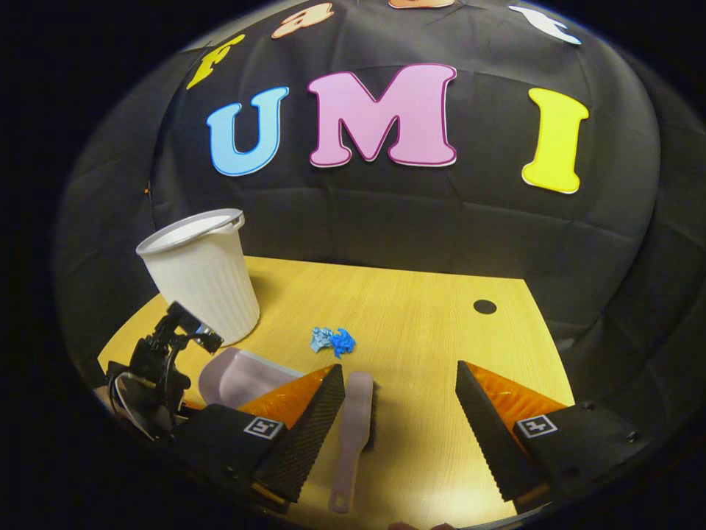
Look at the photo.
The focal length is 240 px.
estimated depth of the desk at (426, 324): 15.6 inches
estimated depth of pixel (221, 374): 11.3 inches
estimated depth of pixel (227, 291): 13.9 inches
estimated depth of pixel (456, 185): 17.7 inches
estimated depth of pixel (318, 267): 25.4 inches
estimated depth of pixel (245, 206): 25.9 inches
